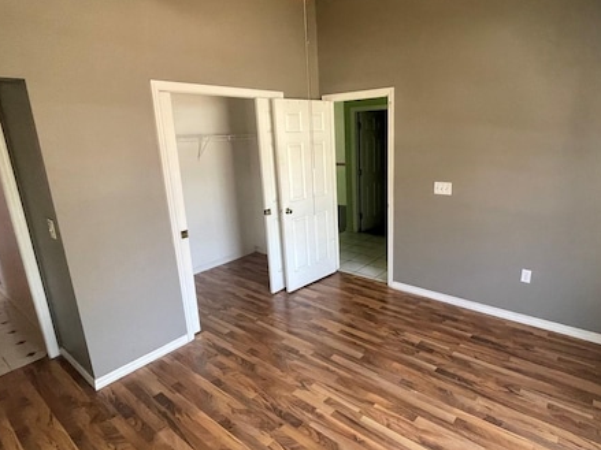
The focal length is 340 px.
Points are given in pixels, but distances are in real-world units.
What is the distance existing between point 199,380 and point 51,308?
4.30ft

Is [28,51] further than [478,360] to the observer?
No

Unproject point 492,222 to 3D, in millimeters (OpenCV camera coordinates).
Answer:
(1685, -24, 2856)

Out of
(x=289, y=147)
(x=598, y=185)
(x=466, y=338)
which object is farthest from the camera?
(x=289, y=147)

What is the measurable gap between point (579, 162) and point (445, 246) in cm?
126

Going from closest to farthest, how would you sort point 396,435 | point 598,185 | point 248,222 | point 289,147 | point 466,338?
point 396,435, point 598,185, point 466,338, point 289,147, point 248,222

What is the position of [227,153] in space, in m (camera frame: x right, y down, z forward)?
(-0.93, -0.95, 4.71)

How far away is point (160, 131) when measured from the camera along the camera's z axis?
2576 millimetres

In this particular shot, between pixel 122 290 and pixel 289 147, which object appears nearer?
pixel 122 290

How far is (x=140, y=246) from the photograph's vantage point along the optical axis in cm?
258

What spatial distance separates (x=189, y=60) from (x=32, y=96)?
1020mm

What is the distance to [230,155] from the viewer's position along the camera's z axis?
475cm

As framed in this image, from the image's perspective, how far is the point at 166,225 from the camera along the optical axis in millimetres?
2706

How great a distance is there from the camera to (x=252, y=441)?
1.99 m

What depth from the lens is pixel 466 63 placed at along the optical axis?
271 centimetres

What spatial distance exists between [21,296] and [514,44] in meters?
4.78

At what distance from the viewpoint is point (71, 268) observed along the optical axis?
7.55 feet

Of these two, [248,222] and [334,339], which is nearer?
[334,339]

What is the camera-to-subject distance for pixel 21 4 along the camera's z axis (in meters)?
1.94

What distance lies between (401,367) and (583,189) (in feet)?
6.19

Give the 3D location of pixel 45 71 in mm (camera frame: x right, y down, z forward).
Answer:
(-1394, -852, 2053)

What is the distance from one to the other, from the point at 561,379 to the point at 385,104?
409 centimetres

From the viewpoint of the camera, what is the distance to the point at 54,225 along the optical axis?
7.50 ft
